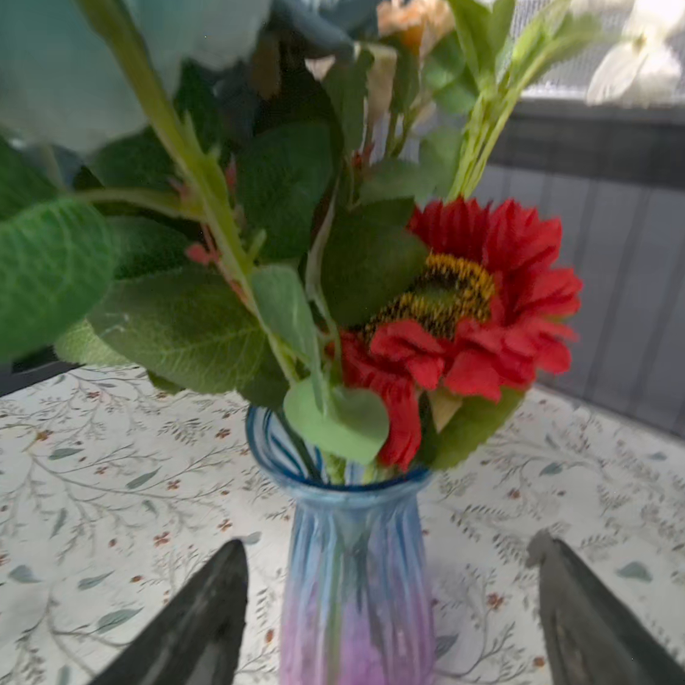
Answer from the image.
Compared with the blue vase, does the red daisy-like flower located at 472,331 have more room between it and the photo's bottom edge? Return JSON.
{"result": "yes"}

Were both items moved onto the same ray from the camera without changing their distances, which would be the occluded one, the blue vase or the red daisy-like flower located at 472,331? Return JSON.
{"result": "the blue vase"}

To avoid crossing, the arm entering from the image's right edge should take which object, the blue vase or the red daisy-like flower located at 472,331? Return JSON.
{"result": "the red daisy-like flower"}

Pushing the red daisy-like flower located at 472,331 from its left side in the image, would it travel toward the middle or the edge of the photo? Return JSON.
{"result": "the edge"}

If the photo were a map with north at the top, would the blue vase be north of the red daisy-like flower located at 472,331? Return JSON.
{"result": "no"}

